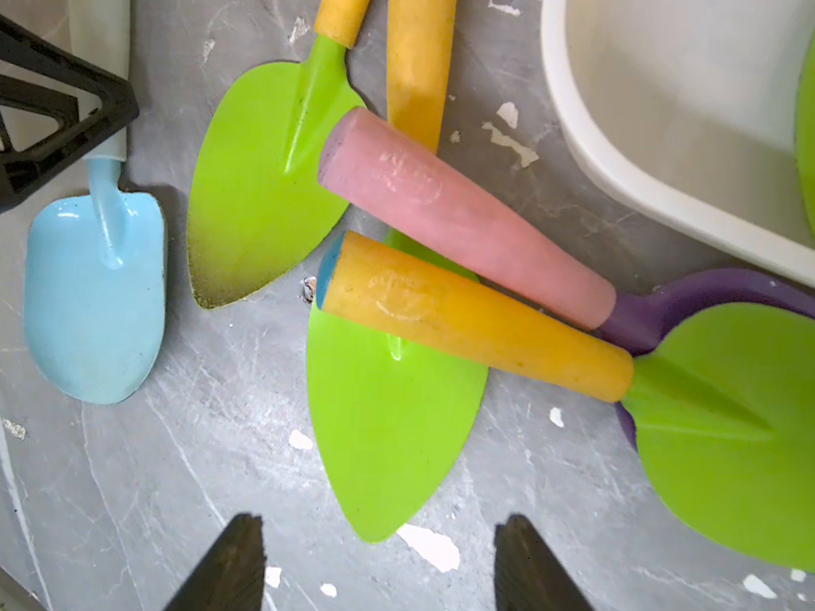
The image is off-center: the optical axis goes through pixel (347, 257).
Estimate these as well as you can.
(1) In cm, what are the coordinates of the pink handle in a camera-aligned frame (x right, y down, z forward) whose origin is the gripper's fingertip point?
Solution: (0.5, -7.4, 4.9)
